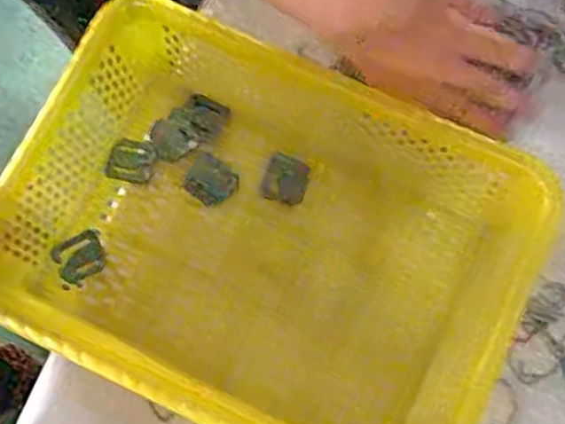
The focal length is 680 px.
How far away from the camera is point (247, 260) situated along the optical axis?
1.763 feet

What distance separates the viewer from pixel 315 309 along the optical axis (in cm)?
52.6

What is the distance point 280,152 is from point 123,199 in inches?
5.18

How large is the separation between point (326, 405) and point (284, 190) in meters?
0.170

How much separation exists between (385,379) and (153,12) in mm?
320

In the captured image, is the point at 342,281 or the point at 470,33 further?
the point at 342,281

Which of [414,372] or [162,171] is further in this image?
[162,171]

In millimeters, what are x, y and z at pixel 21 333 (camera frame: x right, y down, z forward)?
(-170, 79, 434)

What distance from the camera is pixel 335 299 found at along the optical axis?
1.725 feet

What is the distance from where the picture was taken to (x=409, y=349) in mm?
507

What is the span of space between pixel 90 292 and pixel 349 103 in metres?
0.245

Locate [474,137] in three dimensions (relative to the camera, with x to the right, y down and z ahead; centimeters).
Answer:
(13.1, -5.1, 46.9)

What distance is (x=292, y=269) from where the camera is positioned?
53.4 cm

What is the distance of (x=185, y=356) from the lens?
516mm

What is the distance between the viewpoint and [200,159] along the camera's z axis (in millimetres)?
550

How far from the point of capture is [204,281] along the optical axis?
53.4 centimetres

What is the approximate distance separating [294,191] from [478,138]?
14.8cm

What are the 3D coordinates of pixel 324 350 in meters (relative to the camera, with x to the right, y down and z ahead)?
(0.032, 0.107, 0.516)

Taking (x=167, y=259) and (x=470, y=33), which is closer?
(x=470, y=33)

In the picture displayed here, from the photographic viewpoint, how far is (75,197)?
0.536 metres

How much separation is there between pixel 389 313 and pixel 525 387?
11.6 centimetres
